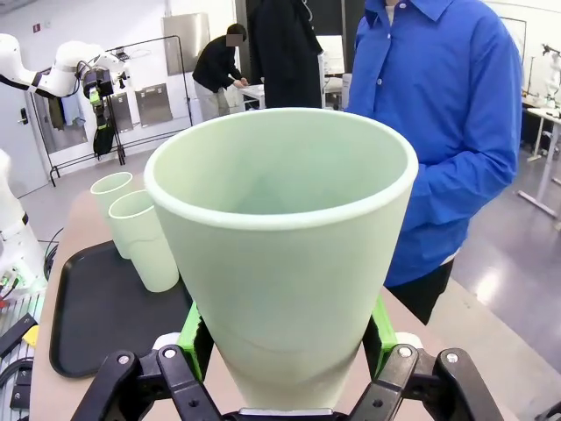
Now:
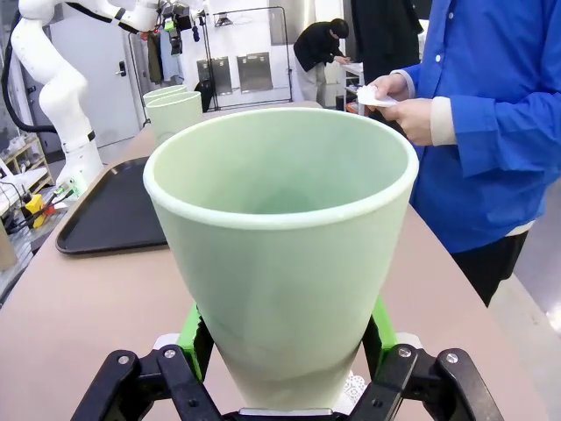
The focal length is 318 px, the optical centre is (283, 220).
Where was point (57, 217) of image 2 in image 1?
[8, 310]
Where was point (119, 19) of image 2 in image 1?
[36, 86]
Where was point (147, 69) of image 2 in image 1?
[48, 114]
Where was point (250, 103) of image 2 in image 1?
[151, 136]
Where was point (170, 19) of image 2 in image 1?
[94, 89]
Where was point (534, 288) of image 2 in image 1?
[460, 275]
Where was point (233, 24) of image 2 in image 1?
[130, 59]
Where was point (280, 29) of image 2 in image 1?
[176, 58]
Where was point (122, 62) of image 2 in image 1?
[23, 109]
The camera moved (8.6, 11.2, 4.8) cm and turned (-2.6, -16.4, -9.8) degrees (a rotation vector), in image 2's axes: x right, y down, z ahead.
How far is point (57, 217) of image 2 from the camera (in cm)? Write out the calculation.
Same point in image 1: (8, 310)
Lens distortion: too large to triangulate
Depth by eye ~ 80.1 cm
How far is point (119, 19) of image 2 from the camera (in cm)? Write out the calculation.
Same point in image 1: (36, 86)
Lens distortion: too large to triangulate
Depth by eye ~ 77.1 cm
